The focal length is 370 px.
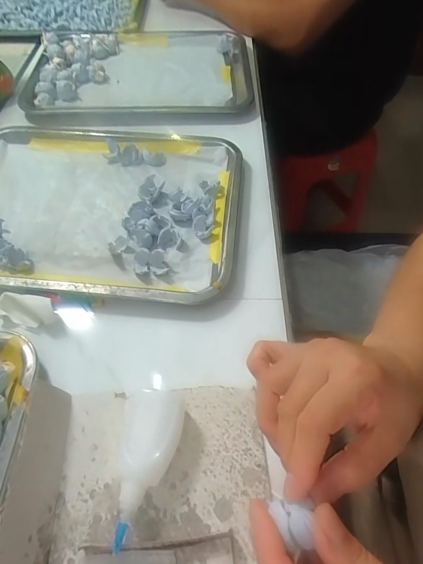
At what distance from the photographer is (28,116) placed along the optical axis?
0.55 m

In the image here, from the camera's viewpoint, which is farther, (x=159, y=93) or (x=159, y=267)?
(x=159, y=93)

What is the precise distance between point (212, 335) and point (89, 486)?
15.6cm

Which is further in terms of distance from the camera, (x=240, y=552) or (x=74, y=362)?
(x=74, y=362)

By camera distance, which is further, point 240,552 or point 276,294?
point 276,294

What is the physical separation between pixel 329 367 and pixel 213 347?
147 mm

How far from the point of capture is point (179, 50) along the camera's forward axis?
0.65 metres

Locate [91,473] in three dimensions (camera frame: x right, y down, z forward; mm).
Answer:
(-90, 144, 279)

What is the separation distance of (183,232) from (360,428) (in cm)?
27.4

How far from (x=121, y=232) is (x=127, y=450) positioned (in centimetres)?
23.1

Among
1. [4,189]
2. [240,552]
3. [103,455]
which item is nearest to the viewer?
[240,552]

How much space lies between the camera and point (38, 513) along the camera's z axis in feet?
0.82

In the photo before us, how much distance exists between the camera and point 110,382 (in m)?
0.32

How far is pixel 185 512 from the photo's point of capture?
0.872 ft

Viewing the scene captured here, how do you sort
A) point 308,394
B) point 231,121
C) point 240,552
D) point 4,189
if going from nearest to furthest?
point 308,394 → point 240,552 → point 4,189 → point 231,121

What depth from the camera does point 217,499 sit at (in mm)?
270

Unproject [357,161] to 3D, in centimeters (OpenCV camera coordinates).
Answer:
(45.6, -37.7, 115.7)

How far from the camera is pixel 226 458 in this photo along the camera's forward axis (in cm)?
28.5

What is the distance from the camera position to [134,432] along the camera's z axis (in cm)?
27.0

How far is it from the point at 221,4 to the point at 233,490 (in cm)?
81.3

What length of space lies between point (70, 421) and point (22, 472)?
0.06 m

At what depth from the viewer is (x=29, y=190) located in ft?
1.51

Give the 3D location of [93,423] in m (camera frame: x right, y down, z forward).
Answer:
(-0.096, 0.115, 0.301)
